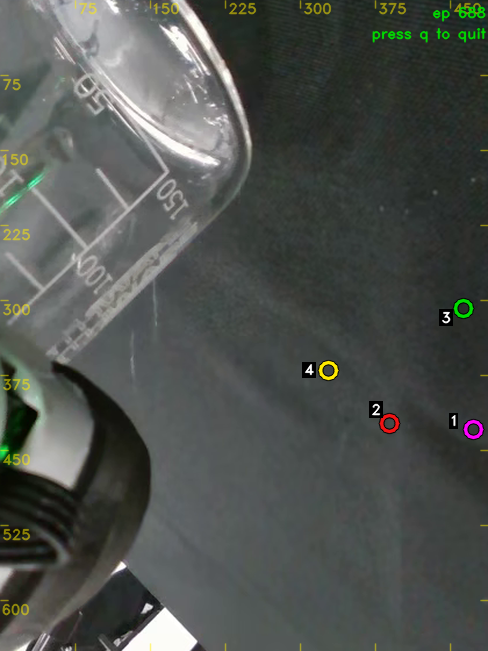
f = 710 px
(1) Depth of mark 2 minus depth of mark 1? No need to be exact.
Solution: 1 inch
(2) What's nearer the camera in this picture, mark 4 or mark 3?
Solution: mark 3
